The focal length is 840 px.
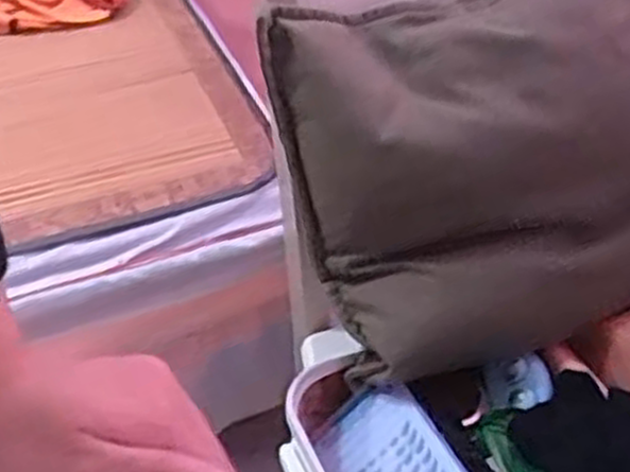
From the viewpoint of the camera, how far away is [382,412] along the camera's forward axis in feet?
2.274

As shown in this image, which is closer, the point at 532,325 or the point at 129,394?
the point at 129,394

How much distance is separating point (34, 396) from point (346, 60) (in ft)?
1.212

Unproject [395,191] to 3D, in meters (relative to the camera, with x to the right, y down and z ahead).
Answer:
(0.064, -0.035, 0.653)

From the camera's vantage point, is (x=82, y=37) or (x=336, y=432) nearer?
(x=336, y=432)

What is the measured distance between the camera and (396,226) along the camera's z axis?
665mm

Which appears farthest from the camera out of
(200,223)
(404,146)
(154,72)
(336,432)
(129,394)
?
(154,72)

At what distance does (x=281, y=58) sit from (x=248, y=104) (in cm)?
45.0

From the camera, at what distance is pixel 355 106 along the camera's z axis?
643 millimetres

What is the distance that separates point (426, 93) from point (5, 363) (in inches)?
15.31

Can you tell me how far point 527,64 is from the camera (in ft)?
2.142

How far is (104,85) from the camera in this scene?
117.5 cm

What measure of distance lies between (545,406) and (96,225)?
51.4cm

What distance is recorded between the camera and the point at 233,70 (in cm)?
116.2

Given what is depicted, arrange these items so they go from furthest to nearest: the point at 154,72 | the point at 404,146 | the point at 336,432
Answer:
the point at 154,72 > the point at 336,432 > the point at 404,146

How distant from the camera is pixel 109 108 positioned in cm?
113.0

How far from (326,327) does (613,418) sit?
300 mm

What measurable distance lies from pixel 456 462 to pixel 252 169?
483 millimetres

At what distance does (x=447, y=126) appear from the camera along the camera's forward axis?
647 mm

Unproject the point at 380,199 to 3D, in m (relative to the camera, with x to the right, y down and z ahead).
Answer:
(0.053, -0.029, 0.659)

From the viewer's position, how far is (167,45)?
1.224 m

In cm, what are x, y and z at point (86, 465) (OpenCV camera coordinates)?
(-9.1, 9.3, 35.9)
